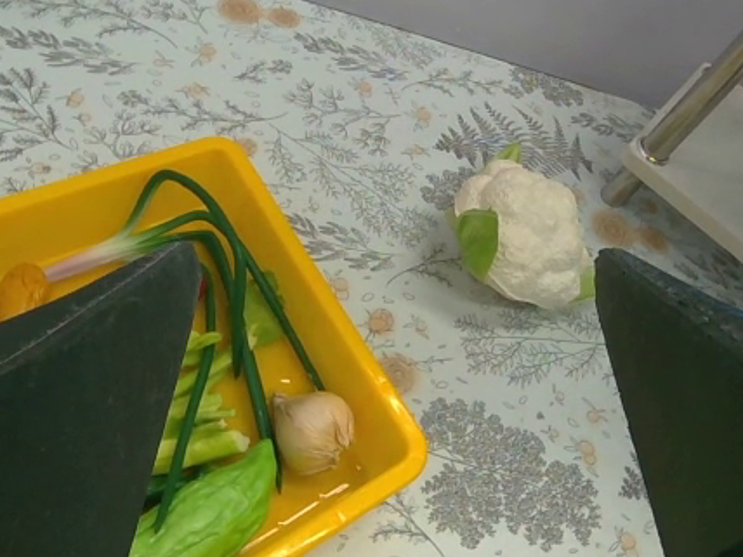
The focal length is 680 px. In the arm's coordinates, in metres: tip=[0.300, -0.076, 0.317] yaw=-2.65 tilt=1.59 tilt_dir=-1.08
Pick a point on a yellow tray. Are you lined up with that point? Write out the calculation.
Yellow tray: at (42, 226)
Going straight down, the gripper lands at: (231, 535)
Gap right in the image ≈ -0.135 m
Gap up in the image ≈ 0.152 m
Image right, in the arm's axes = (cos(yaw), sin(yaw)) = (cos(-2.65), sin(-2.65)) = (-0.882, -0.472)
Image up, in the arm's axes = (-sin(yaw), cos(yaw)) = (0.472, -0.882)
Move = gap right × image right + gap up × image up = -0.135 × (-0.882, -0.472) + 0.152 × (0.472, -0.882) = (0.191, -0.070) m
New position = tip + move = (0.300, -0.076) + (0.191, -0.070) = (0.491, -0.146) m
Length of the move = √(0.191² + (-0.070)²) = 0.203 m
Lined up (within 0.02 m)? 0.203 ≥ 0.02, so no
